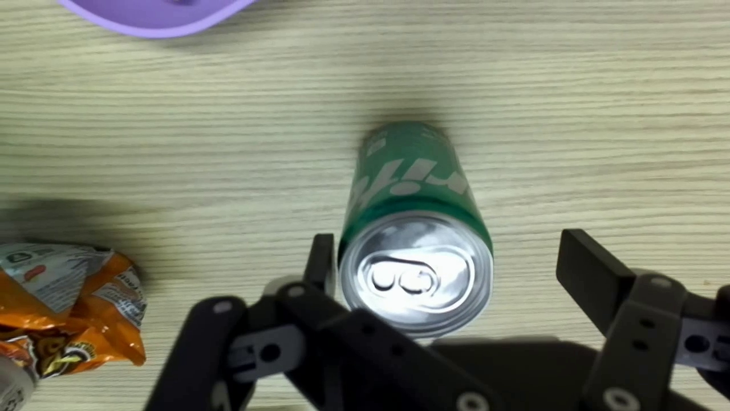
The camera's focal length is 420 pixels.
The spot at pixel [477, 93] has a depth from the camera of 9 in.
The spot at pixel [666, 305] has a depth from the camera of 4 in.
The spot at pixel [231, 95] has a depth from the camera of 9 in.
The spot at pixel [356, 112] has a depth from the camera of 9 in.
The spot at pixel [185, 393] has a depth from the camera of 3 in.
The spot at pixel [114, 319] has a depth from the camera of 9 in.
